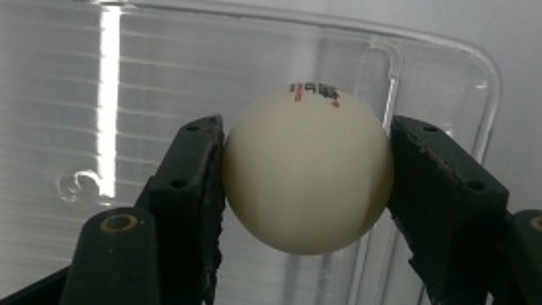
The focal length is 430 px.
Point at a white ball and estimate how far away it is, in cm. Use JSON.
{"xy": [307, 154], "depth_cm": 7.5}
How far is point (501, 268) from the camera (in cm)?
6.9
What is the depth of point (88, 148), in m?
0.187
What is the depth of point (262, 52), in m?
0.174
